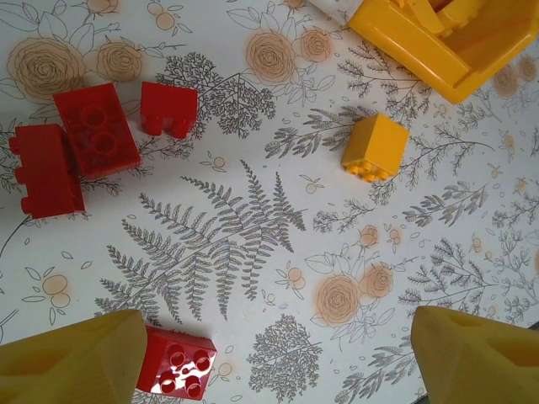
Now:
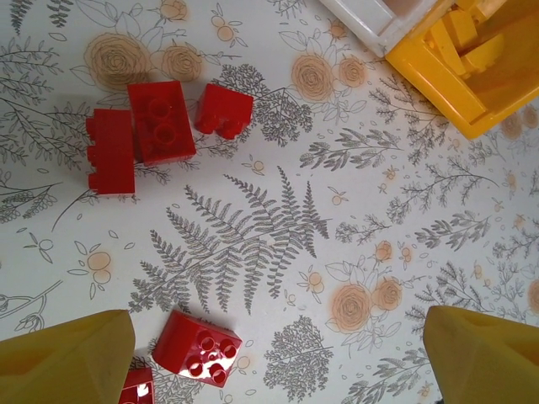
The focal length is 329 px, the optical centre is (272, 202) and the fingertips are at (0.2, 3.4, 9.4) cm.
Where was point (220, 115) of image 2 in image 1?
[162, 114]
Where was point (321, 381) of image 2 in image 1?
[311, 378]
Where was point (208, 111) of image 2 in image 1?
[148, 112]
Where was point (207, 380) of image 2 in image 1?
[182, 395]
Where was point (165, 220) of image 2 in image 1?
[122, 233]
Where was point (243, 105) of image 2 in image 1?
[188, 100]
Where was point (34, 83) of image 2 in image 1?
out of view
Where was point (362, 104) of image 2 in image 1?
[331, 80]
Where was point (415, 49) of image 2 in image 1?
[380, 10]
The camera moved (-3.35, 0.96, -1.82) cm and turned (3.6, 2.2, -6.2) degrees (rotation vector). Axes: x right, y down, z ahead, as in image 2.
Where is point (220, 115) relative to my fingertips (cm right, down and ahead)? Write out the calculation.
In image 1: (162, 114)
Lens distortion: small
With the camera's turn undone = (162, 114) rotated by (-3.6, -2.2, 6.2) degrees = (159, 123)
Parallax in x = 159 - 220 = -61 px
Pixels from centre = 159 - 272 = -113 px
Depth = (focal length * move right - pixels from centre * move ahead) / parallax = (329 * (-3.35) - (-113) * (-1.82)) / (-61) = (-1102.15 - 205.66) / (-61) = -1307.81 / (-61) = 21.4 cm
Right of the camera = (x - centre x) * depth / focal length = (220 - 272) * 21.4 / 329 = -3.4 cm
Down from the camera = (y - centre y) * depth / focal length = (115 - 202) * 21.4 / 329 = -5.7 cm
From the fingertips = (right, down, depth) - fingertips = (-3.4, -5.7, 21.4) - (0.2, 3.4, 9.4) = (-3.6, -9.1, 12.0) cm
Would closing now pinch that exact spot? no
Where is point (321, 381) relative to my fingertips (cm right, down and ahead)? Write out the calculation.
In image 1: (311, 378)
Lens distortion: small
With the camera's turn undone = (311, 378) rotated by (-3.6, -2.2, 6.2) degrees = (278, 408)
Parallax in x = 278 - 321 = -43 px
Pixels from centre = 278 - 272 = 6 px
Depth = (focal length * move right - pixels from centre * move ahead) / parallax = (329 * (-3.35) - 6 * (-1.82)) / (-43) = (-1102.15 - (-10.92)) / (-43) = -1091.23 / (-43) = 25.4 cm
Right of the camera = (x - centre x) * depth / focal length = (321 - 272) * 25.4 / 329 = 3.8 cm
Down from the camera = (y - centre y) * depth / focal length = (381 - 202) * 25.4 / 329 = 13.8 cm
From the fingertips = (right, down, depth) - fingertips = (3.8, 13.8, 25.4) - (0.2, 3.4, 9.4) = (3.6, 10.4, 16.0) cm
Would closing now pinch that exact spot? no
